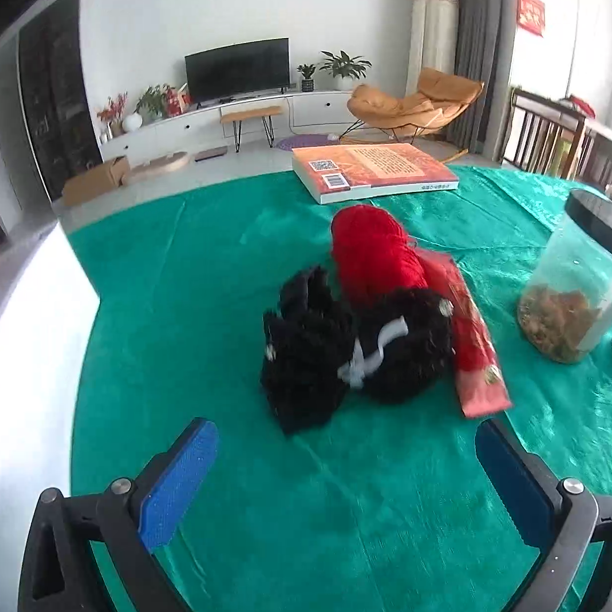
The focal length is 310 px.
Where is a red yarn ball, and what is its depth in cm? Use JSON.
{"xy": [375, 259], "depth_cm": 19.0}
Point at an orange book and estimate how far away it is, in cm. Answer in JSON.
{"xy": [342, 172], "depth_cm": 34.3}
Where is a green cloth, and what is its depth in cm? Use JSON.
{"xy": [370, 522], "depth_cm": 13.5}
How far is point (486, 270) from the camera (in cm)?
26.2
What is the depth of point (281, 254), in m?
0.27
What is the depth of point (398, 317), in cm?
14.4
